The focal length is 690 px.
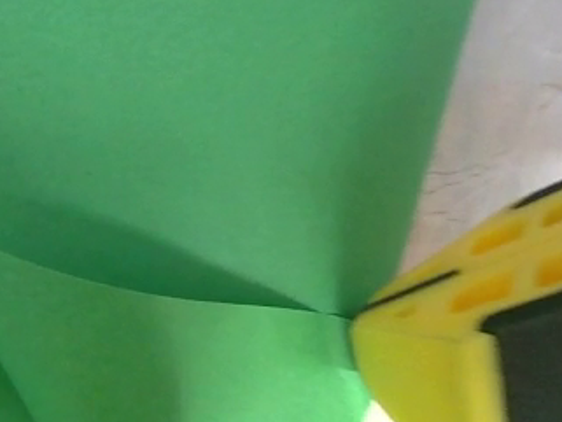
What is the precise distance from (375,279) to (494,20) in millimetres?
60

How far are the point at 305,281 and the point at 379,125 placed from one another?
0.106 feet

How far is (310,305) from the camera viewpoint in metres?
0.126

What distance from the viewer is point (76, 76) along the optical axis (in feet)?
0.308

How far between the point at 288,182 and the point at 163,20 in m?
0.035

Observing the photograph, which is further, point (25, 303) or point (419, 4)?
point (419, 4)

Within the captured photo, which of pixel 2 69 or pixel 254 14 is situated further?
pixel 254 14

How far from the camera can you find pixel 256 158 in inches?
4.51

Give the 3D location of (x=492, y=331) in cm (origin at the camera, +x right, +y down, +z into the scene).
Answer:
(2.8, 1.6, 9.1)

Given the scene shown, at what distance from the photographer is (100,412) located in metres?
0.101

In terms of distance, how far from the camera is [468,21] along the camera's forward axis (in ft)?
0.466

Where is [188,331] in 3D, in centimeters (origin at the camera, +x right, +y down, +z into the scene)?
(-1.5, 1.9, 10.9)

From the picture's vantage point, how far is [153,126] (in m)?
0.102

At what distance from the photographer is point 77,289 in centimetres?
9.7

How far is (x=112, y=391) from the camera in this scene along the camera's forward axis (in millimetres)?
102

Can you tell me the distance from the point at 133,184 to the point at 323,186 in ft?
0.122

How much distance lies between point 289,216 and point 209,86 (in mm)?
27

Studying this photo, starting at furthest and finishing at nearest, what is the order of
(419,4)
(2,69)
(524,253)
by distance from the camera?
(419,4) → (524,253) → (2,69)

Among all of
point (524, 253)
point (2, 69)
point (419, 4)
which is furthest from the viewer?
point (419, 4)

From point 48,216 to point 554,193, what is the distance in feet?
0.288

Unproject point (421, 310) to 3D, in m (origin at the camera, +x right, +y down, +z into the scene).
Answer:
(0.023, 0.016, 0.112)

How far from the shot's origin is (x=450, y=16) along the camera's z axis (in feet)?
0.455

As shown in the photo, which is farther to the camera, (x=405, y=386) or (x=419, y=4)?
(x=419, y=4)
